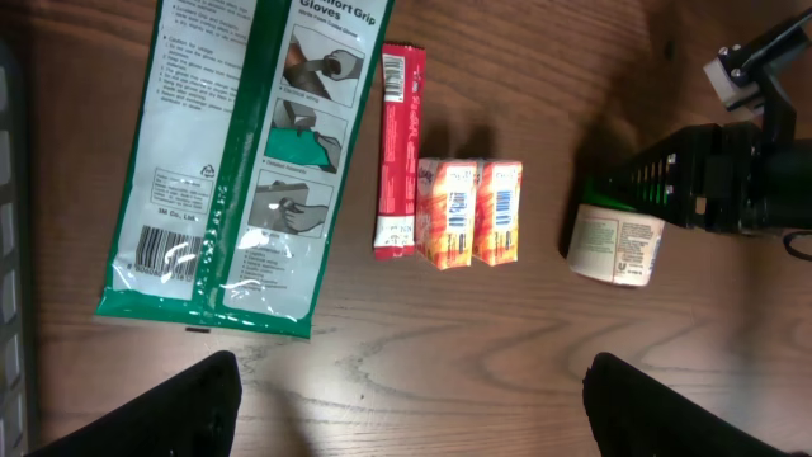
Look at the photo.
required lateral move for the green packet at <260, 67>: left
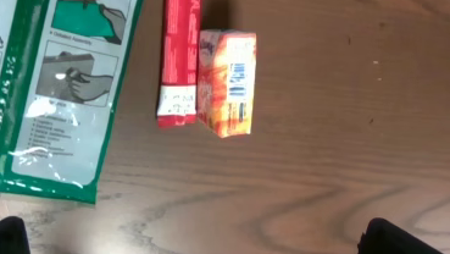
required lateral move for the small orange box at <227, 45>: right
